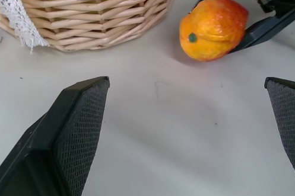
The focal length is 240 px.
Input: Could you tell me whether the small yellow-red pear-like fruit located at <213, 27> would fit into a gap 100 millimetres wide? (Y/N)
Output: Y
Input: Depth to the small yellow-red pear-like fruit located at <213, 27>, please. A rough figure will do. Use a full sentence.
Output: The estimated depth of the small yellow-red pear-like fruit located at <213, 27> from the camera is 0.17 metres.
